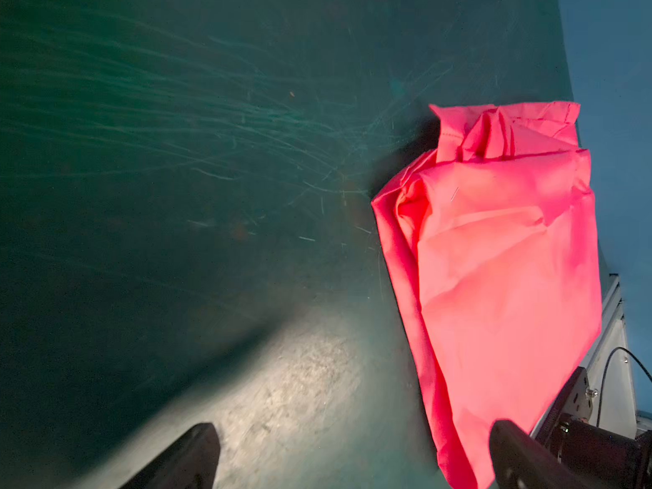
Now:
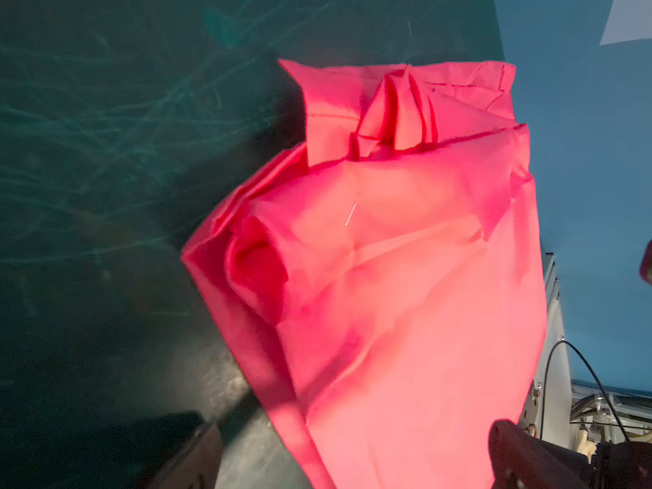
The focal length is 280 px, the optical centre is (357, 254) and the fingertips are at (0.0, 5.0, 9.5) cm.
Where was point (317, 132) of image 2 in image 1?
[443, 143]
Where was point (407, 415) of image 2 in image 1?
[478, 337]
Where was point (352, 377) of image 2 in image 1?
[449, 295]
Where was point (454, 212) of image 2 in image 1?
[523, 202]
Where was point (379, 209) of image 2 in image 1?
[472, 193]
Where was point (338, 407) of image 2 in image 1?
[441, 313]
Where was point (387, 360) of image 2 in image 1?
[471, 291]
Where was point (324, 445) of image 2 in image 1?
[430, 337]
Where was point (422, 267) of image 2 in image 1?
[498, 235]
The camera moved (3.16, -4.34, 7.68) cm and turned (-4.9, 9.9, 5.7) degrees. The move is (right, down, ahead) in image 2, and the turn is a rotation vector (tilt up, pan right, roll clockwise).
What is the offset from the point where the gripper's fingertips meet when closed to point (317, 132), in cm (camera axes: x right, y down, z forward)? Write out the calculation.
Match in image 1: (443, 143)
Lens distortion: small
Without the rotation = (443, 143) rotated by (4.9, -9.9, -5.7) degrees = (382, 113)
Parallax in x = 382 - 317 = 65 px
Pixels from centre = 382 - 357 = 25 px
Depth = (focal length * move right - pixels from centre * move ahead) / parallax = (280 * 3.16 - 25 * 7.68) / 65 = (884.8 - 192) / 65 = 692.8 / 65 = 10.7 cm
Right of the camera ~ -1.5 cm
Down from the camera ~ -4.4 cm
Offset = (right, down, depth) - fingertips = (-1.5, -4.4, 10.7) - (0.0, 5.0, 9.5) = (-1.5, -9.4, 1.2) cm
Would the fingertips close on that exact spot? no
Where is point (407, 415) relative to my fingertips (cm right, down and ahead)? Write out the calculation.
Match in image 1: (478, 337)
Lens distortion: small
Without the rotation = (478, 337) rotated by (4.9, -9.9, -5.7) degrees = (428, 298)
Parallax in y = 298 - 415 = -117 px
Pixels from centre = 298 - 254 = 44 px
Depth = (focal length * move down - pixels from centre * move ahead) / parallax = (280 * (-4.34) - 44 * 7.68) / (-117) = (-1215.2 - 337.92) / (-117) = -1553.12 / (-117) = 13.3 cm
Right of the camera ~ 2.4 cm
Down from the camera ~ 7.1 cm
Offset = (right, down, depth) - fingertips = (2.4, 7.1, 13.3) - (0.0, 5.0, 9.5) = (2.4, 2.1, 3.8) cm
Would the fingertips close on that exact spot? no
